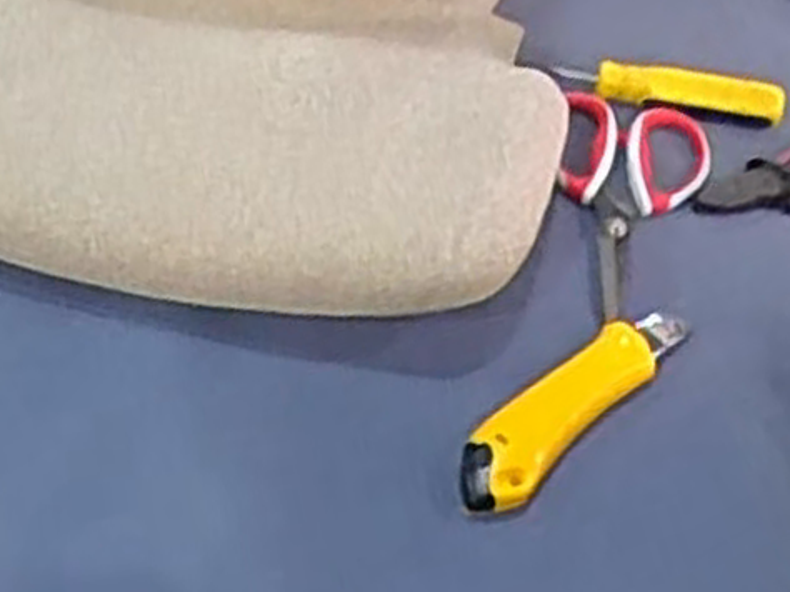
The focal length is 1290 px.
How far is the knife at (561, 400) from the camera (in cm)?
61.8
